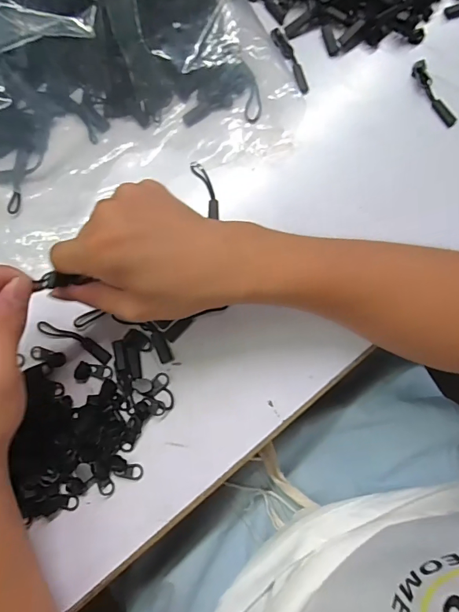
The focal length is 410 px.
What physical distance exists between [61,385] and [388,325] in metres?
0.240

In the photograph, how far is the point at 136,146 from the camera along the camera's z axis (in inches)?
13.54

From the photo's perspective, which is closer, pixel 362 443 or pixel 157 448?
pixel 157 448

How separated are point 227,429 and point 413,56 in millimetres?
347

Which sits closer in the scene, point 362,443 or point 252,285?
point 252,285

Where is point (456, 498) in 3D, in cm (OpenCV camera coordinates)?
(20.2, 17.1, 37.0)

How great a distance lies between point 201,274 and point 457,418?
0.966 ft

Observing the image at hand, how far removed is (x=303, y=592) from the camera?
33.0 cm

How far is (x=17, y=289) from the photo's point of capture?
23.2 cm

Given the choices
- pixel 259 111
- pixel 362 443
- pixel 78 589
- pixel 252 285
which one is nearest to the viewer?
pixel 252 285

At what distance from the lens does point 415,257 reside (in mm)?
275

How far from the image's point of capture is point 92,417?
0.300 m

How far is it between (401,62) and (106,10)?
0.243m

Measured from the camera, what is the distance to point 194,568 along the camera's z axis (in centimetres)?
37.1

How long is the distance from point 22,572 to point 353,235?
33.0cm

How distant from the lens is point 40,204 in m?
0.333

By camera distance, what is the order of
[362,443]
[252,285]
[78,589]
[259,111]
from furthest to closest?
[362,443] → [259,111] → [78,589] → [252,285]

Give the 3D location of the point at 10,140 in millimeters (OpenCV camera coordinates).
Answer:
(-179, -136, 339)

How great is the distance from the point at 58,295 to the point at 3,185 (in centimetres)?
14.0

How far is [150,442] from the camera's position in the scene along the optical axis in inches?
12.01

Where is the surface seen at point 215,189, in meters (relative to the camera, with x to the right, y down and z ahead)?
(-0.012, -0.094, 0.335)

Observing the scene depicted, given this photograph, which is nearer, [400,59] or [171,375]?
[171,375]

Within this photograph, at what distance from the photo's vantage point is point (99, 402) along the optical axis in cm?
30.4
